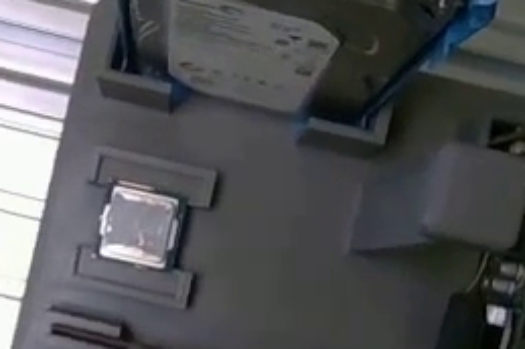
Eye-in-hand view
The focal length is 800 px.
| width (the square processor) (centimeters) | 4 |
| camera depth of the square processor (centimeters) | 36 |
